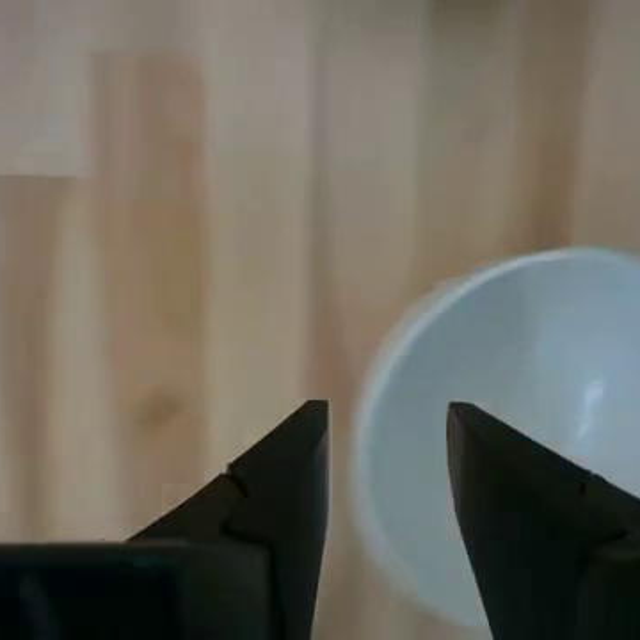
how much further forward from fingertips to the white bowl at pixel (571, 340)
Looks like 14.1 cm.

What's the left-right separation from the fingertips to the white bowl?
About 9.3 cm right, I think.

